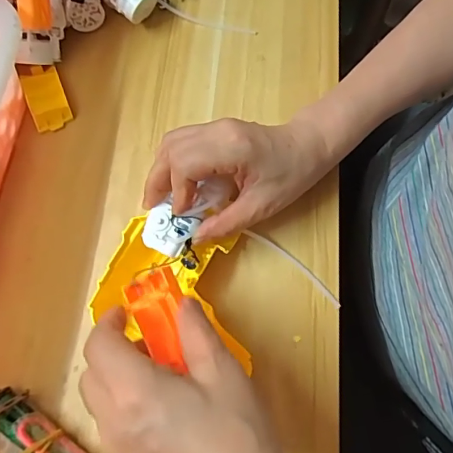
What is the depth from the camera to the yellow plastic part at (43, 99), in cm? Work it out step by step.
Edges: (33, 66), (57, 131)
Real size parallel to the image plane ≈ 6.3 cm
Apparent size = √((57 − 33)² + (131 − 66)²) = 69 px
Focal length ≈ 450 px
Depth = focal length × real size ÷ apparent size = 450 × 6.3 ÷ 69 = 41.1 cm
